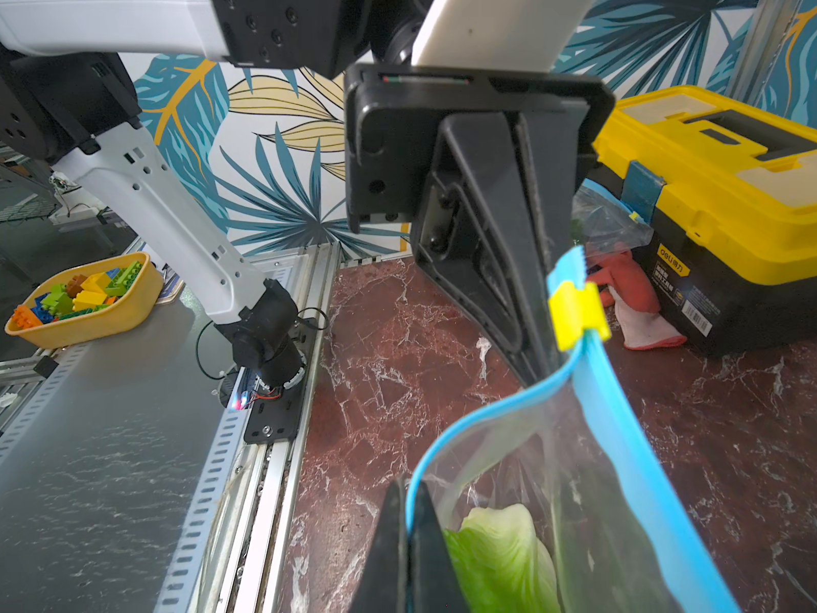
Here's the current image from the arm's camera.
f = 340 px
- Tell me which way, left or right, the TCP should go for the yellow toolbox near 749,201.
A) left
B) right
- B
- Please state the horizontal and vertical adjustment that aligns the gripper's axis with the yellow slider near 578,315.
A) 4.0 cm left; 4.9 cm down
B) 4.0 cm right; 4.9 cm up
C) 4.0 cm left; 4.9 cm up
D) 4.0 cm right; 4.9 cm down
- B
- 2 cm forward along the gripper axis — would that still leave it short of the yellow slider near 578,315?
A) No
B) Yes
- A
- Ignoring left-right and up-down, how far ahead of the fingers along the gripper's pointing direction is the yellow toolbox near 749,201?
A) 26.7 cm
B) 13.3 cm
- A
